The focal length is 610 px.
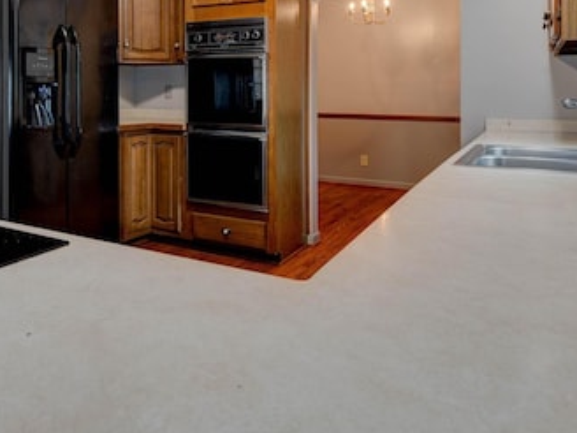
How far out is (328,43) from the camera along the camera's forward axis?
7.19 meters

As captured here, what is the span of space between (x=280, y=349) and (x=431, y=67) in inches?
259

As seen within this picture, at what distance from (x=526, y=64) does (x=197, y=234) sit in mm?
2210

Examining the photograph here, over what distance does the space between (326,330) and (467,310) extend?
17 cm

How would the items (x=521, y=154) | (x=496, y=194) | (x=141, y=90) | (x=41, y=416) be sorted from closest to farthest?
(x=41, y=416) → (x=496, y=194) → (x=521, y=154) → (x=141, y=90)

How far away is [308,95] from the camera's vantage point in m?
4.28

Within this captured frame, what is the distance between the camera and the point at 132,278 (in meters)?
0.76

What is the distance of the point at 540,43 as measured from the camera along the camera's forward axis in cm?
364

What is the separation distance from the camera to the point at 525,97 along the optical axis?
3716 mm

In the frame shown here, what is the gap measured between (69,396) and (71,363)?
61 mm

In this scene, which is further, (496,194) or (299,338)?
(496,194)

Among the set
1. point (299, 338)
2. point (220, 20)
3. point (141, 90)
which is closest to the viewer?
point (299, 338)

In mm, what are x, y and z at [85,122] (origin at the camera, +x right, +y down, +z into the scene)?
(-1092, -506, 3115)

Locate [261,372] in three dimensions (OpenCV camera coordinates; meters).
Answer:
(-0.02, 0.13, 0.51)

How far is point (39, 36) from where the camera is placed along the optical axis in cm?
276

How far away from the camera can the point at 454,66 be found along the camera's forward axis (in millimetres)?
6569

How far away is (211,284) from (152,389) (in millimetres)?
293

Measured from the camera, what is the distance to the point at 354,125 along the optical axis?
7.20 metres

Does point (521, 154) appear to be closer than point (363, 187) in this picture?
Yes

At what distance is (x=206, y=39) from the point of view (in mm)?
3778

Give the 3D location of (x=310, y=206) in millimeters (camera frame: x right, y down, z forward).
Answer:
(137, -70, 4365)

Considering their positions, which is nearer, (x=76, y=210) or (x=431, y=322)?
(x=431, y=322)

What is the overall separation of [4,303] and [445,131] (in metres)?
6.45
